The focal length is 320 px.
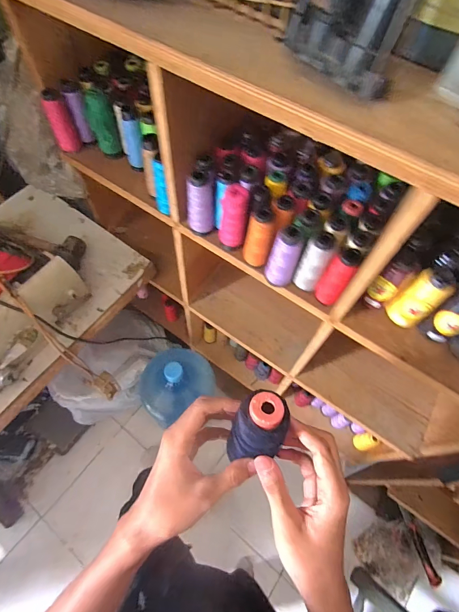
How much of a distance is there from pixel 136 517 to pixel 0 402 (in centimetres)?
59.6

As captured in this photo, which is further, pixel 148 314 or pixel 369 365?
pixel 148 314

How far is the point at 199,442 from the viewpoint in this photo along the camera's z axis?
34.5 centimetres

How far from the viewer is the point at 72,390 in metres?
1.113

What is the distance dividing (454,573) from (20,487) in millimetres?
1605

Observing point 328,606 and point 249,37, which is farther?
point 249,37

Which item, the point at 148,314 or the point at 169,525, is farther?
the point at 148,314

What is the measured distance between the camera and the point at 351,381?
80.7cm

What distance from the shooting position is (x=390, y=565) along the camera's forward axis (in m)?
1.106

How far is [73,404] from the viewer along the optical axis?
114.9 cm

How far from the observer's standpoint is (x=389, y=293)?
48.1 centimetres

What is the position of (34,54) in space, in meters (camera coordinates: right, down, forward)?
(-0.335, -0.432, 0.550)

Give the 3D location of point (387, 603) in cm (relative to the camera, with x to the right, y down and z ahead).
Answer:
(49.0, 92.3, 99.2)

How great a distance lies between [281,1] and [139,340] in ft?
3.579

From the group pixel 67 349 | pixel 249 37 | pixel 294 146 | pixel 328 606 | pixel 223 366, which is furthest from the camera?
pixel 223 366

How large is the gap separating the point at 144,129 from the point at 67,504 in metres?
1.355

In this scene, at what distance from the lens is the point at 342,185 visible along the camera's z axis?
1.683 feet

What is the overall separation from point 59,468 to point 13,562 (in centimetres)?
31.4

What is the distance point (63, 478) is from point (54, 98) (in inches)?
49.88

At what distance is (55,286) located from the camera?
702 millimetres

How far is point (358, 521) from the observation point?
1173 millimetres

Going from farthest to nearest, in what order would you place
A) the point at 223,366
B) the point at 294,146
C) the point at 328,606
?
the point at 223,366 → the point at 294,146 → the point at 328,606

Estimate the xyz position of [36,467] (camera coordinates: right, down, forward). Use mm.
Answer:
(-741, 619, 1227)
